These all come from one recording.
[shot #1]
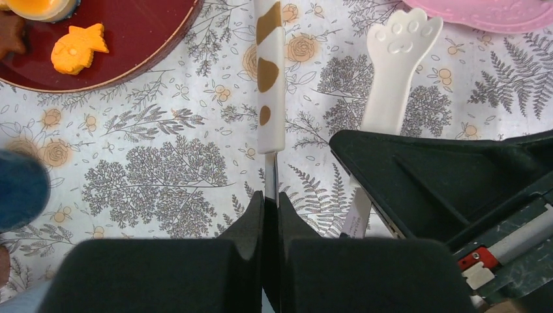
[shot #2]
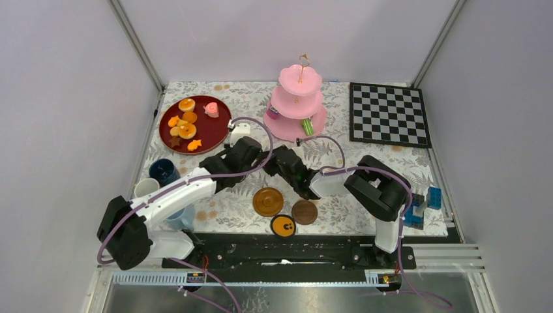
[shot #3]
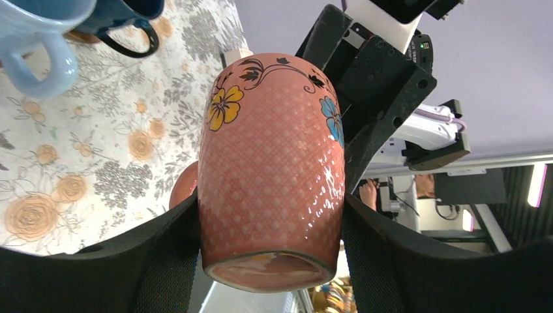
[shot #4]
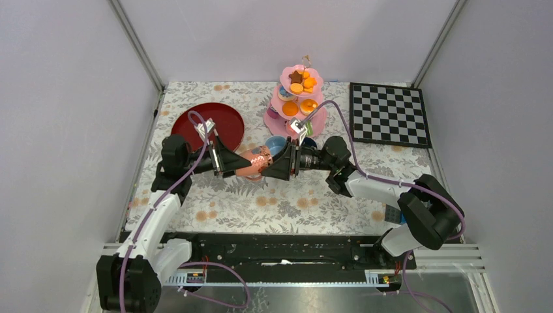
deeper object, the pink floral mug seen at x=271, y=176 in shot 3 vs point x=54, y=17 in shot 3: point x=54, y=17 in shot 3
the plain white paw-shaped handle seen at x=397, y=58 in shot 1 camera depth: 15.1 centimeters
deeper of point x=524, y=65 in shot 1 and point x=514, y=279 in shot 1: point x=524, y=65 in shot 1
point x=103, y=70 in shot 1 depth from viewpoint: 29.2 centimeters
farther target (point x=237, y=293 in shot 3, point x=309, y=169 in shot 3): point x=237, y=293 in shot 3
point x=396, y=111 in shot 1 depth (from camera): 15.2 centimeters
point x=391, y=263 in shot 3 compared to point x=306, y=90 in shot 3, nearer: point x=391, y=263 in shot 3
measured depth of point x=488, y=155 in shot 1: 13.1 centimeters
